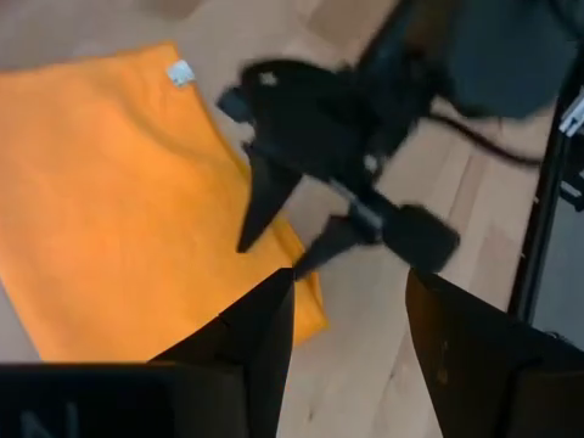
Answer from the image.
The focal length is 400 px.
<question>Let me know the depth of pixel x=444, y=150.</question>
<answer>around 43 centimetres</answer>
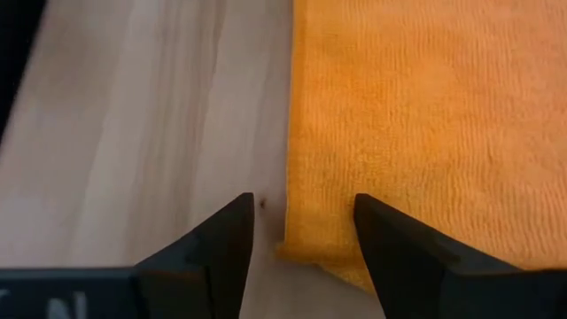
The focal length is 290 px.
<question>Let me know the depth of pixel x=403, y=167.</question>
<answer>around 11 centimetres</answer>
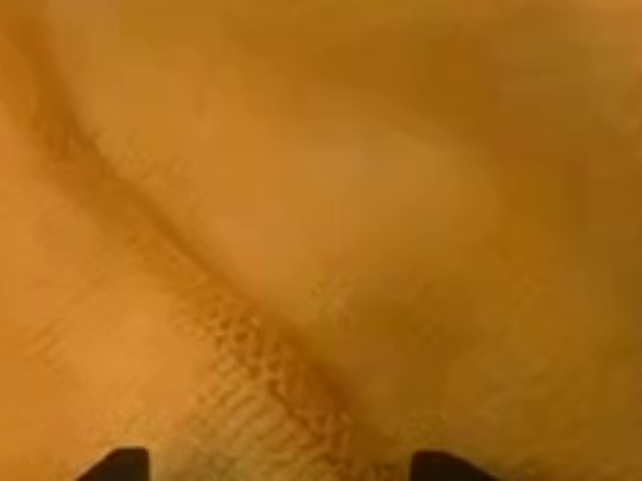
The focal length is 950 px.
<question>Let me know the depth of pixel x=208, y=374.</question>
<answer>around 12 centimetres</answer>
